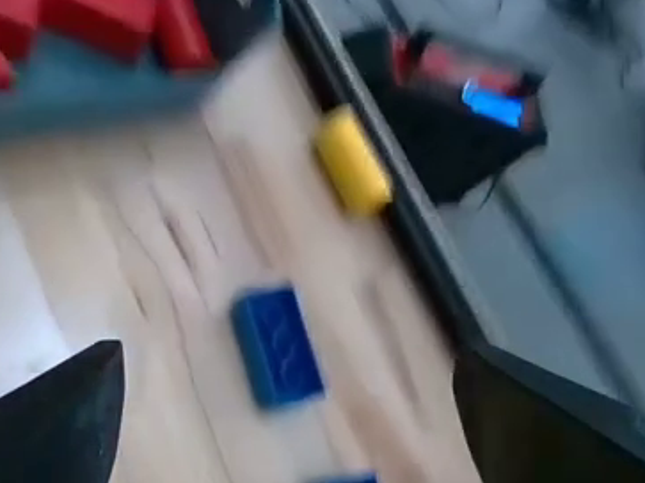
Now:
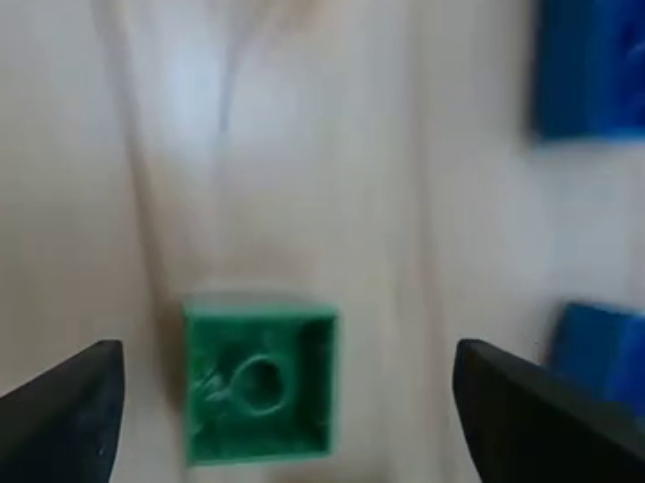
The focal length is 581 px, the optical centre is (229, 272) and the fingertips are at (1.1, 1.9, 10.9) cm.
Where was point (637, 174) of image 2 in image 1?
[318, 411]
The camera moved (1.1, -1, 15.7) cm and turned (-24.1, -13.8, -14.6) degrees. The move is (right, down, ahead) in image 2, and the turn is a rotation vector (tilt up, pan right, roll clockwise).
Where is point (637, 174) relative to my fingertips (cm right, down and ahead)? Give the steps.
Match in image 1: (318, 411)
Lens distortion: small
Without the rotation = (318, 411) rotated by (24.1, 13.8, 14.6) degrees = (458, 203)
Disparity in x = 458 - 637 = -179 px
Pixels from centre = 458 - 229 = 229 px
Depth = (focal length × move right - pixels from centre × move ahead) / disparity = (581 × 1.1 - 229 × 15.7) / (-179) = (639.1 - 3595.3) / (-179) = -2956.2 / (-179) = 16.5 cm
Right of the camera = (x - centre x) × depth / focal length = (637 - 229) × 16.5 / 581 = 11.6 cm
Down from the camera = (y - centre y) × depth / focal length = (174 - 272) × 16.5 / 581 = -2.8 cm
Offset = (right, down, depth) - fingertips = (11.6, -2.8, 16.5) - (1.1, 1.9, 10.9) = (10.5, -4.7, 5.6) cm
Between the fingers? no
